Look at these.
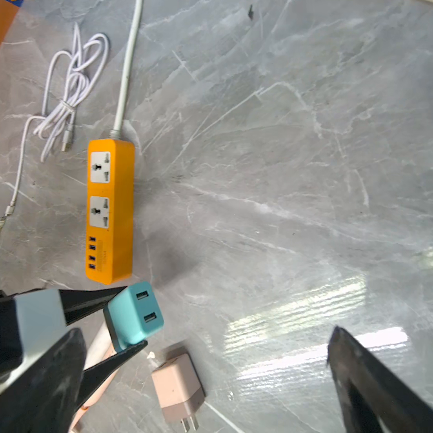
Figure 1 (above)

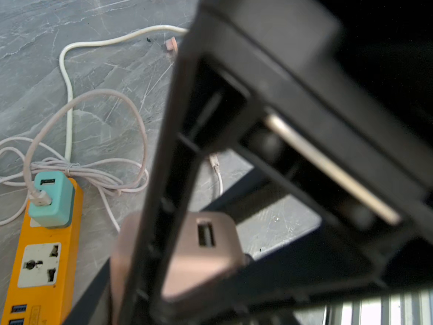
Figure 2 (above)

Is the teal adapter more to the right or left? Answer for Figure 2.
Left.
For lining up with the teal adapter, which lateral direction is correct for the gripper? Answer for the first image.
Left.
